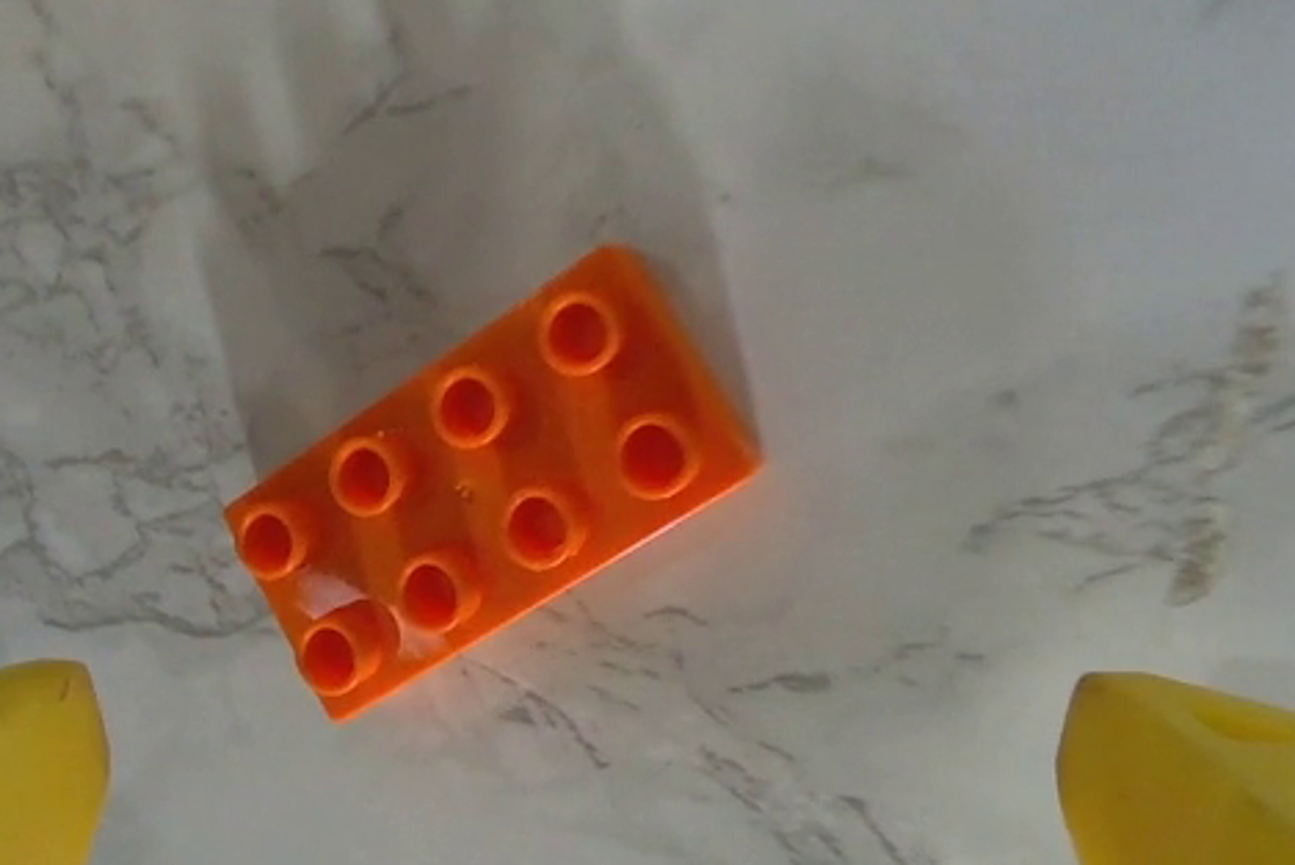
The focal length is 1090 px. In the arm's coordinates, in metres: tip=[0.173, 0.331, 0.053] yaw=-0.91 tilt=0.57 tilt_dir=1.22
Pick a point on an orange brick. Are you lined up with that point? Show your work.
Orange brick: pixel (495, 479)
Spot straight below the gripper: (693, 620)
Offset right in the image ~ -0.021 m
Offset up in the image ~ 0.017 m
Image right, in the arm's axes = (cos(yaw), sin(yaw)) = (cos(-0.91), sin(-0.91)) = (0.614, -0.790)
Image up, in the arm's axes = (-sin(yaw), cos(yaw)) = (0.790, 0.614)
Move = offset right * image right + offset up * image up = -0.021 * (0.614, -0.790) + 0.017 * (0.790, 0.614) = (0.001, 0.027) m
New position = tip + move = (0.173, 0.331) + (0.001, 0.027) = (0.174, 0.358) m
Distance to move = sqrt(0.001**2 + 0.027**2) = 0.027 m
Lined up (within 0.02 m)? 0.027 >= 0.02, so no
